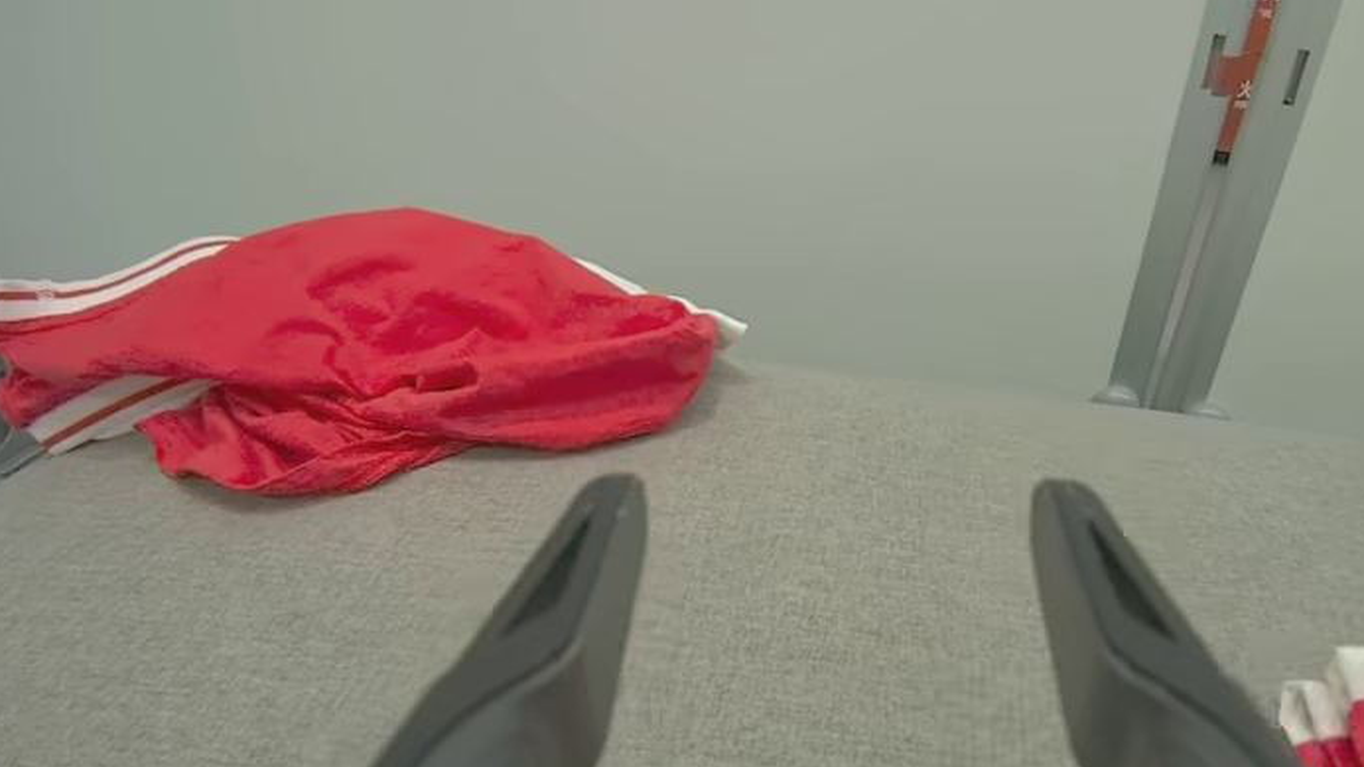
length of the garment located at <330, 348> ... 26.1 centimeters
the garment located at <330, 348> distance to camera ... 36.5 centimeters
